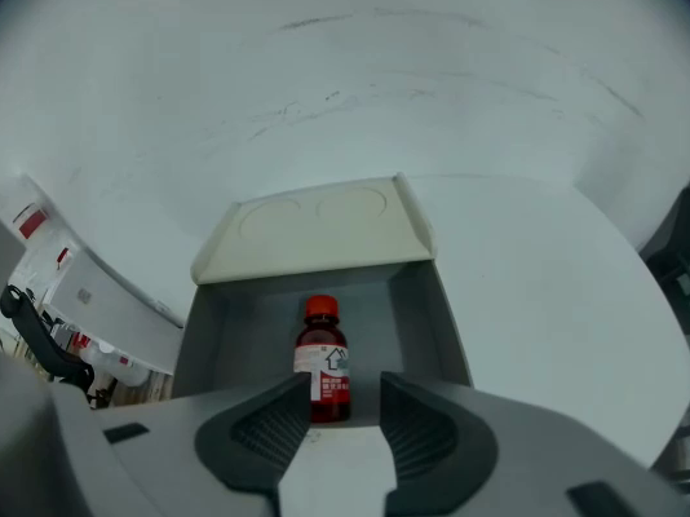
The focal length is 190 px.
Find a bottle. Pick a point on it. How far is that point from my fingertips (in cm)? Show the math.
Where the fingertips would meet: pixel (334, 371), depth ≈ 10.7 cm
Bottle: pixel (321, 353), depth ≈ 13.9 cm
Forward = object depth - fingertip depth = 13.9 - 10.7 = 3.2 cm
Right of the fingertips ≈ -1.2 cm
Down from the fingertips ≈ 0.2 cm
Distance = sqrt(forward^2 + right^2 + down^2) = sqrt(3.2^2 + (-1.2)^2 + 0.2^2) = 3.4 cm
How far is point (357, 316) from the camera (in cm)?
19.9
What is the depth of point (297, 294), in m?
0.222
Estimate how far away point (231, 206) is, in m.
0.240
